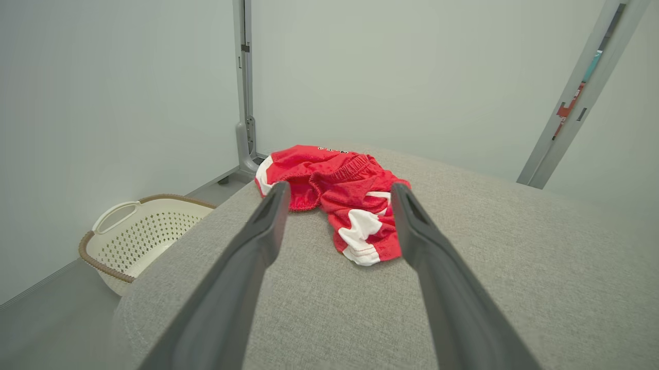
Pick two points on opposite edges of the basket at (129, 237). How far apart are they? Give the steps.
Real span ≈ 24.3 cm
Opposite edges: (96, 269), (176, 194)
Span in pixels = √((176 - 96)² + (269 - 194)²) = 110 px
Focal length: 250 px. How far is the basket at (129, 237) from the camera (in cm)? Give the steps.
Depth = focal length · real span / span in pixels = 250 · 24.3 / 110 = 55.2 cm
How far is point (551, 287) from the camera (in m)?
0.251
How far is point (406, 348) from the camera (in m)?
0.200
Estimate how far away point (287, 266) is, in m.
0.252
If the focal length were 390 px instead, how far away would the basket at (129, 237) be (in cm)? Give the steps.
Depth = focal length · real span / span in pixels = 390 · 24.3 / 110 = 86.2 cm
